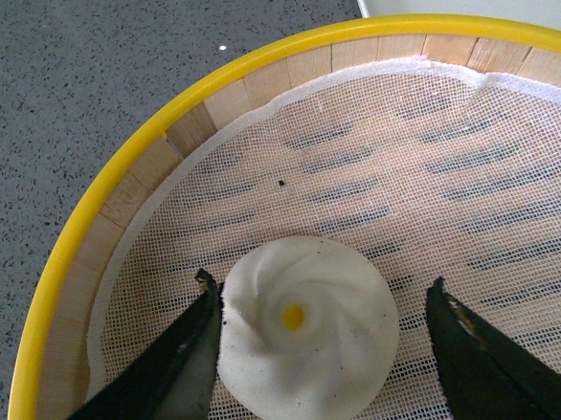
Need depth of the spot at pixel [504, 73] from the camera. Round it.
5 in

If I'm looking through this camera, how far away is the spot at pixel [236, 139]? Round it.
6 in

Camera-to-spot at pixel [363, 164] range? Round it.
6 in

